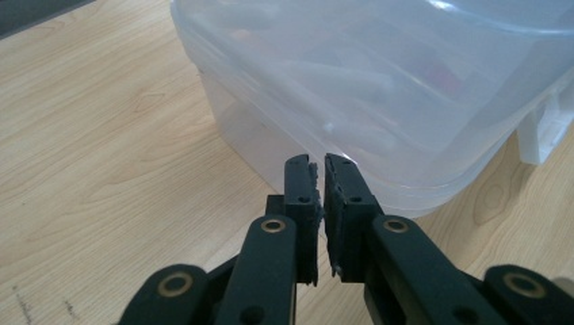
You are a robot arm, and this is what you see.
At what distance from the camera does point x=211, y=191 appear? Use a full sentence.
In this image, the depth of point x=211, y=191 is roughly 23.0 centimetres.
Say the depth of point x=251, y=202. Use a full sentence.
From the viewpoint of this photo, point x=251, y=202 is 22.7 centimetres away.
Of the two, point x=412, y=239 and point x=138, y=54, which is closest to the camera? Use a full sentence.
Between point x=412, y=239 and point x=138, y=54, the one that comes first in depth is point x=412, y=239.
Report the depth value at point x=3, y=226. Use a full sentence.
From the viewpoint of this photo, point x=3, y=226 is 21.0 centimetres away.
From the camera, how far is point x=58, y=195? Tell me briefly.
The picture puts point x=58, y=195 at a depth of 22.4 centimetres.
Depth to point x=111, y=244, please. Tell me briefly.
Point x=111, y=244 lies at roughly 20.7 centimetres from the camera.
